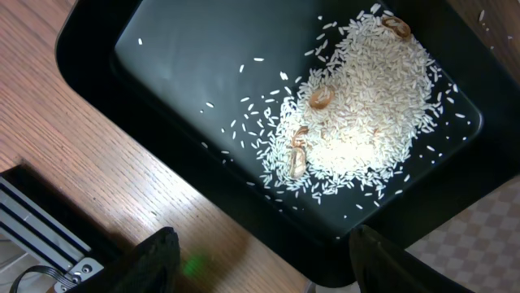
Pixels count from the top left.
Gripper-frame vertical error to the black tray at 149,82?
0.027m up
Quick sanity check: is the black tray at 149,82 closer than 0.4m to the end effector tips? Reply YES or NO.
YES
